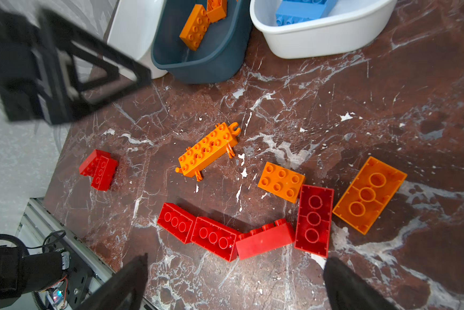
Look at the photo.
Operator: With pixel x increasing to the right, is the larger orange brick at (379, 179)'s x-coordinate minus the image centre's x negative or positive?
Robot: positive
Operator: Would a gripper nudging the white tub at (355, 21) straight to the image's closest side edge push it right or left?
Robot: right
